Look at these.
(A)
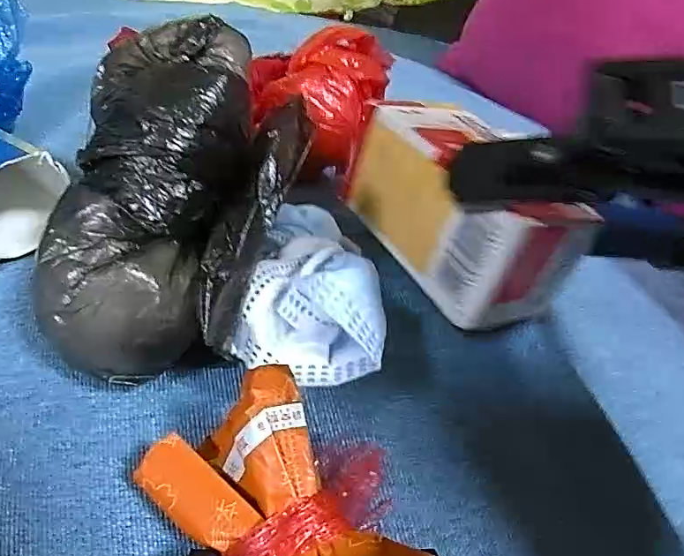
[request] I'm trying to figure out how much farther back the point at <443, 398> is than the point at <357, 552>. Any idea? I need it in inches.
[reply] 2.8 inches
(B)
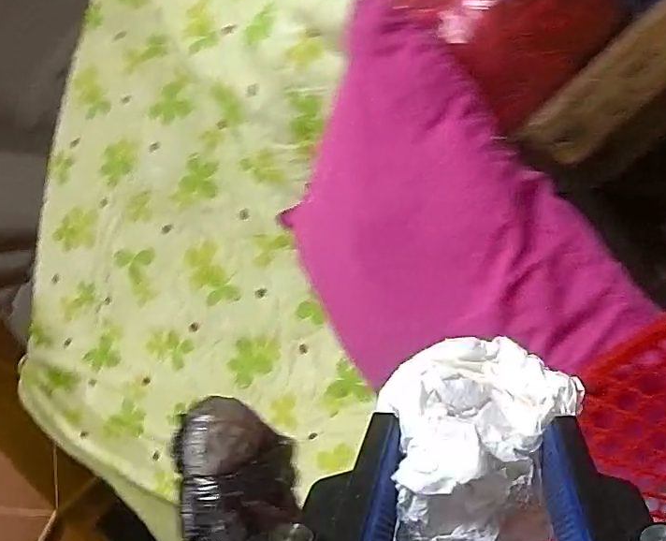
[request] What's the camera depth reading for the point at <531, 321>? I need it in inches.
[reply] 12.3 inches
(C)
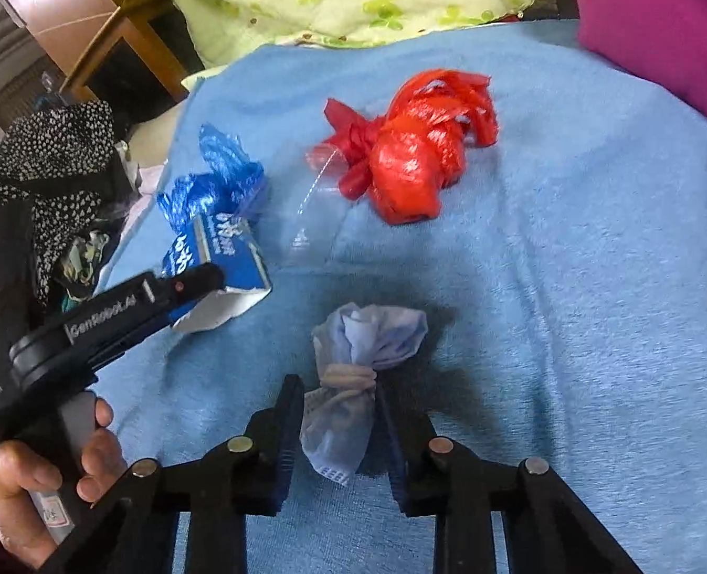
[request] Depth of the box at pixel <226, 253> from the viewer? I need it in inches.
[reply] 8.2 inches
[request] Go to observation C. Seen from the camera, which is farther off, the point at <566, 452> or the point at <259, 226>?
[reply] the point at <259, 226>
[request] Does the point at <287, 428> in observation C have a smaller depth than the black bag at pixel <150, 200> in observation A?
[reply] yes
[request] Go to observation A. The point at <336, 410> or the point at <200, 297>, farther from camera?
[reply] the point at <336, 410>
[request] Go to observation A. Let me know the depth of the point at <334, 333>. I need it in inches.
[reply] 5.5 inches
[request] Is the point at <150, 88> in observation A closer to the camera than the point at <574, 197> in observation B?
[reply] yes
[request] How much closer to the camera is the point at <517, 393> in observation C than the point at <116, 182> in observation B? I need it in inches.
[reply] 45.8 inches
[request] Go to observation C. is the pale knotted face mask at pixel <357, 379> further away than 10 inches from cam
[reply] no
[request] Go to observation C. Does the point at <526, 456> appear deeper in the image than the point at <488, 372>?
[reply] no
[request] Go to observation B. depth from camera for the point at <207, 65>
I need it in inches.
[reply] 38.7 inches
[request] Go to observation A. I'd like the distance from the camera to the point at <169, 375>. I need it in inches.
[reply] 5.6 inches
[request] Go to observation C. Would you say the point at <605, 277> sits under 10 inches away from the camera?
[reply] yes
